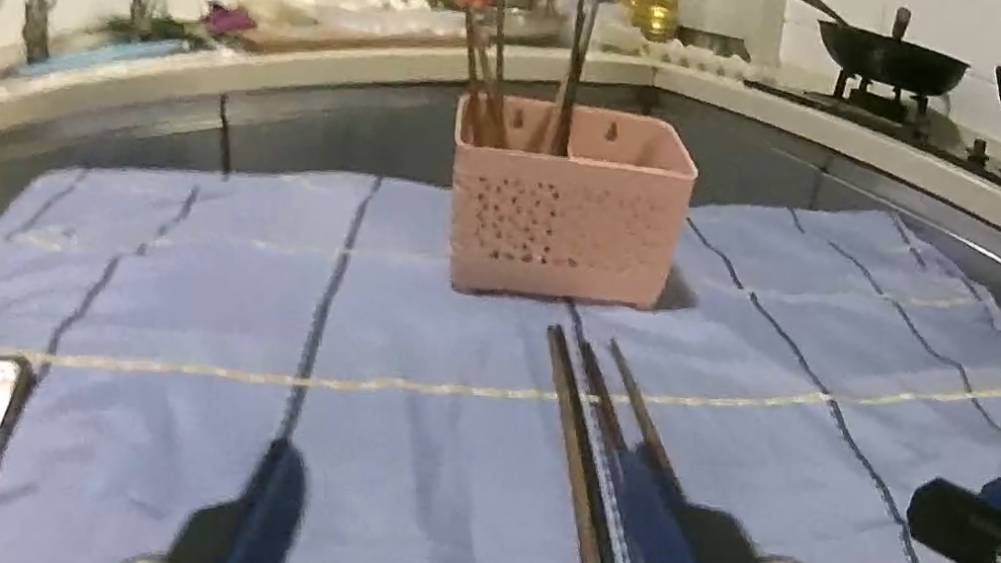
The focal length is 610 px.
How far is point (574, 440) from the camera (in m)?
0.300
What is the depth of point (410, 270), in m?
0.436
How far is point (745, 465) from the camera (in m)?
0.294
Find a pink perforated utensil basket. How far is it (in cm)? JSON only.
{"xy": [591, 223], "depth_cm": 38.9}
